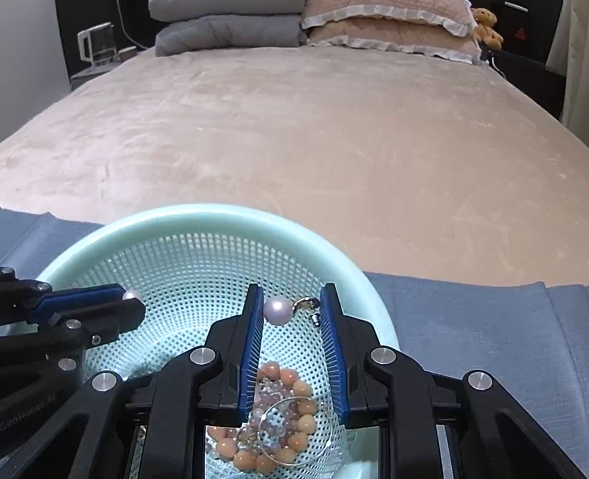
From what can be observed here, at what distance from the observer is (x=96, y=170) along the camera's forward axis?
1.276ft

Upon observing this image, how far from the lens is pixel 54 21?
1.31 meters

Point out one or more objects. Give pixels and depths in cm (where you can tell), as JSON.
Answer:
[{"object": "pink bed", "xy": [314, 136], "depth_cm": 44.1}, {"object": "blue cloth", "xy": [552, 364]}, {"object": "small teddy bear", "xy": [487, 28], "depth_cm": 105.9}, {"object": "mint green perforated basket", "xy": [139, 232], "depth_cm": 19.6}]

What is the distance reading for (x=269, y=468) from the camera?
0.493 ft

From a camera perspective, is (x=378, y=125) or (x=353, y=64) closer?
(x=378, y=125)

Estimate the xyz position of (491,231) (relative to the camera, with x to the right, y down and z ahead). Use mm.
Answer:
(203, -5, 292)

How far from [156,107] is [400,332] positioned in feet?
1.95

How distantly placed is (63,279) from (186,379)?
14.9cm

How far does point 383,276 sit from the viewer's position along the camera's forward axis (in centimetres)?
25.5

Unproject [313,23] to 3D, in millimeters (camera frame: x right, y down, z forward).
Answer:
(76, -793, 1015)

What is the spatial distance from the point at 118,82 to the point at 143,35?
0.92 metres

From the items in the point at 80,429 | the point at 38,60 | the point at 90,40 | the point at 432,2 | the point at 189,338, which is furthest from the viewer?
the point at 38,60

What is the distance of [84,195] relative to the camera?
344 mm

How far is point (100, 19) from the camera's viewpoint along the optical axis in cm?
133.2

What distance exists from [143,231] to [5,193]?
410mm

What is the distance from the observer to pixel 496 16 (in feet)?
3.48

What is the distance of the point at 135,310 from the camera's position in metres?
0.15

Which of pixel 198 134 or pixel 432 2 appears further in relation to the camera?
pixel 432 2
